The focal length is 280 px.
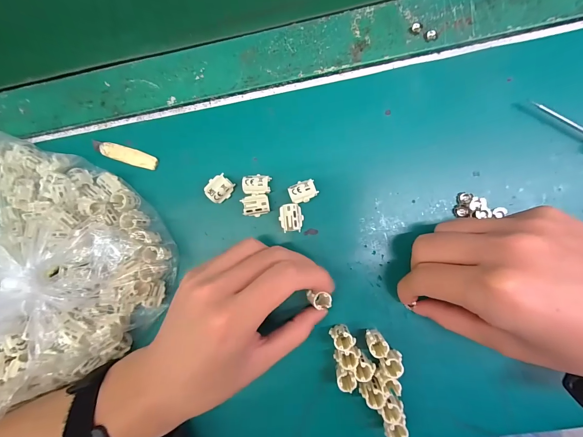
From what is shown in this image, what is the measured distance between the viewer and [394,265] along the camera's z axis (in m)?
0.23

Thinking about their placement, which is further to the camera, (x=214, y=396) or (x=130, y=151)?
(x=130, y=151)

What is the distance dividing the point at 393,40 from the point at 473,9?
66 millimetres

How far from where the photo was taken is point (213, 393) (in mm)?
186

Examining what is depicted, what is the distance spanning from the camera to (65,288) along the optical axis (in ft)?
0.63

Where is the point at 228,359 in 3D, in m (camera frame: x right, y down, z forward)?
(-0.040, 0.089, 0.178)

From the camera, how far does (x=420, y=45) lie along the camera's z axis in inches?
9.15

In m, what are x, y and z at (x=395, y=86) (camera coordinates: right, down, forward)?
(0.087, -0.111, 0.235)

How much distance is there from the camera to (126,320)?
0.799ft

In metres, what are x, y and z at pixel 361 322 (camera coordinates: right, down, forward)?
(0.059, 0.087, 0.236)

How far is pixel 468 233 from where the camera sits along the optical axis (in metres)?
0.17

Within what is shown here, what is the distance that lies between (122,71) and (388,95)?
0.24 m

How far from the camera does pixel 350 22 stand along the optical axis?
0.783 feet

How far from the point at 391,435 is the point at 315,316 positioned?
0.10 meters

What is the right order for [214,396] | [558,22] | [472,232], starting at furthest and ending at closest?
[558,22]
[214,396]
[472,232]

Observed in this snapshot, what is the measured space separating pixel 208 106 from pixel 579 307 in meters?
0.28

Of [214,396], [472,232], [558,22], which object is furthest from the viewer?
[558,22]

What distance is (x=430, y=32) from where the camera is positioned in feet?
0.75

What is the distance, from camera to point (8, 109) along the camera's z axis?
26.2cm

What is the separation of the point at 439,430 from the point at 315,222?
0.19m

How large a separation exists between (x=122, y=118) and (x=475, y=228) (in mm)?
294

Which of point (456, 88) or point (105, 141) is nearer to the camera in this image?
point (456, 88)

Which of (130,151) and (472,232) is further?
(130,151)
